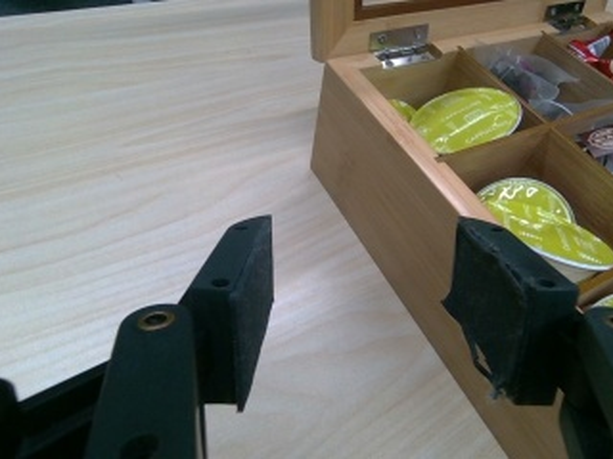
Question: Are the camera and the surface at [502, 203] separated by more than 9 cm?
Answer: Yes.

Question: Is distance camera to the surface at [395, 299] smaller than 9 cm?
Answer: No.

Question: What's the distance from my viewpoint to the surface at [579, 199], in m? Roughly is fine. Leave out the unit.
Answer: 0.18

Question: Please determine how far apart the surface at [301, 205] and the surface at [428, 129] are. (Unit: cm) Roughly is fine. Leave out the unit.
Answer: 8

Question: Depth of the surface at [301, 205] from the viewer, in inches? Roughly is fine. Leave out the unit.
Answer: 10

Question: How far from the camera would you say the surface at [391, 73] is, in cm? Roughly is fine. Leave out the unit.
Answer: 21

